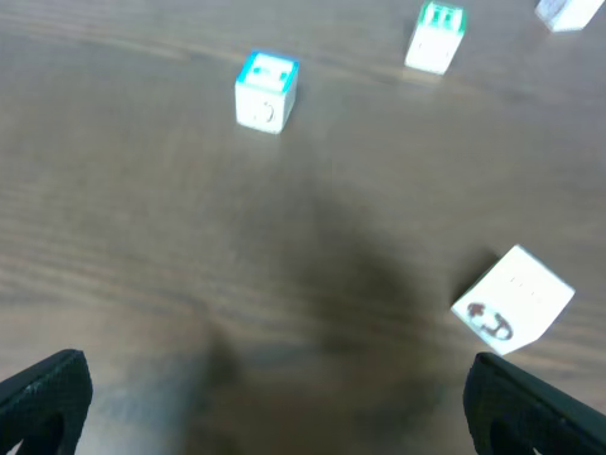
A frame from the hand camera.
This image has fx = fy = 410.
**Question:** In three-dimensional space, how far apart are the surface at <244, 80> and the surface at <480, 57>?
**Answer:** I get 18.7 cm.

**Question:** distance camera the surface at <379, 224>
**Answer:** Looks like 22.5 cm.

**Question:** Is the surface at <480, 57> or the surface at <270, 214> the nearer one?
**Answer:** Pretty sure it's the surface at <270, 214>.

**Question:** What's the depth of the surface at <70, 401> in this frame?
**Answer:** Roughly 8.4 cm from the viewpoint.

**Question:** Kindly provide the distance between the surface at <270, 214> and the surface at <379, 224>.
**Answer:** Looks like 5.9 cm.

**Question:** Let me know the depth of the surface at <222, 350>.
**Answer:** Around 18.2 cm.

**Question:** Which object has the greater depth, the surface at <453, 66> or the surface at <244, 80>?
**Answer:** It's the surface at <453, 66>.

